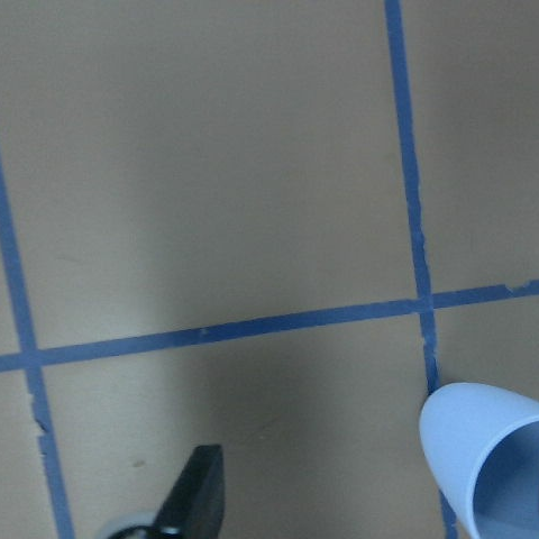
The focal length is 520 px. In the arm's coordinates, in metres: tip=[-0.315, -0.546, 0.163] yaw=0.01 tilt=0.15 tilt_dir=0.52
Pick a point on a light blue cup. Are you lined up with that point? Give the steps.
Light blue cup: pixel (485, 435)
Where the gripper would land: (325, 352)
Gap right in the image ≈ 0.064 m
Gap up in the image ≈ -0.022 m
Image right, in the arm's axes = (cos(yaw), sin(yaw)) = (cos(0.01), sin(0.01)) = (1.000, 0.010)
Image up, in the arm's axes = (-sin(yaw), cos(yaw)) = (-0.010, 1.000)
Move = gap right * image right + gap up * image up = 0.064 * (1.000, 0.010) + (-0.022) * (-0.010, 1.000) = (0.064, -0.021) m
Target = tip + move = (-0.315, -0.546) + (0.064, -0.021) = (-0.251, -0.567) m
Distance to move = sqrt(0.064^2 + (-0.021)^2) = 0.067 m
Lined up (within 0.02 m)? 0.067 >= 0.02, so no
